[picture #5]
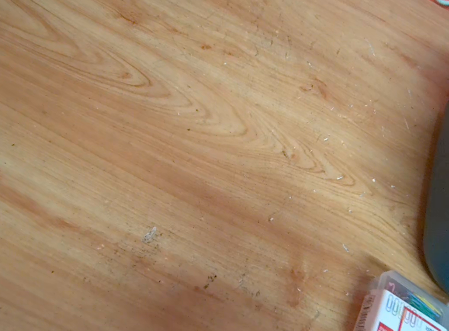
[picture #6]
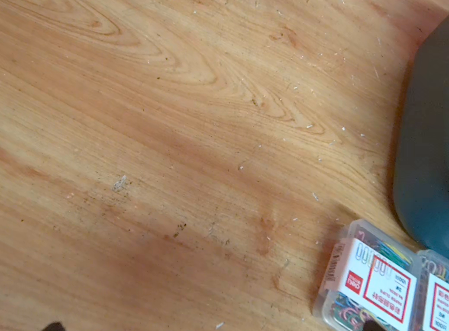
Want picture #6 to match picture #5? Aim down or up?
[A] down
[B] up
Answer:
B
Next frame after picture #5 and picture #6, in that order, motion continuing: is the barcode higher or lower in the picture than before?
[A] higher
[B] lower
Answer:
A
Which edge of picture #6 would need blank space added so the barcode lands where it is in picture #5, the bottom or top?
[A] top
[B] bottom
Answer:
A
